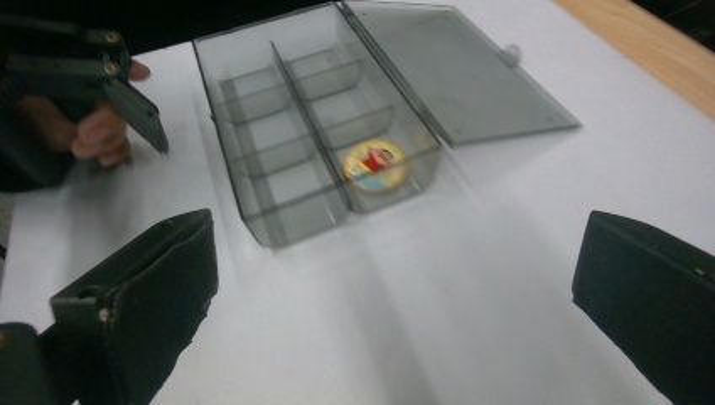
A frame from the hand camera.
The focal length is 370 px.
Prompt: What is the depth value of the surface at (x=606, y=41)? In cm, please. Digits only.
Response: 33.5

Prompt: What is the depth value of the surface at (x=295, y=48)? In cm, please. Digits only.
Response: 33.3

Prompt: What is the depth value of the surface at (x=257, y=340)? In cm, please. Digits only.
Response: 20.7

Prompt: What is the depth value of the surface at (x=90, y=137)? In cm, please. Digits only.
Response: 21.5

Prompt: What is the depth value of the surface at (x=666, y=125)? In cm, please. Digits only.
Response: 27.5

